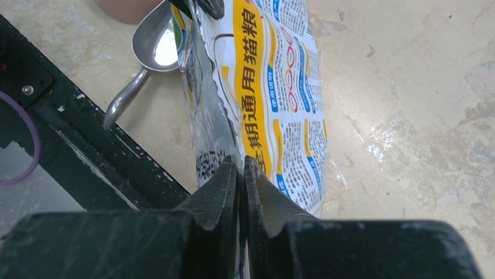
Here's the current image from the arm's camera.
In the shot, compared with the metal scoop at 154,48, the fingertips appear lower.
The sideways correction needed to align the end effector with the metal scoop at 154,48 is 0.126 metres to the left.
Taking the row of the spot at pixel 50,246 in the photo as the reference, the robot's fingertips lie above it.
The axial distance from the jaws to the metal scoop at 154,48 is 0.288 metres.
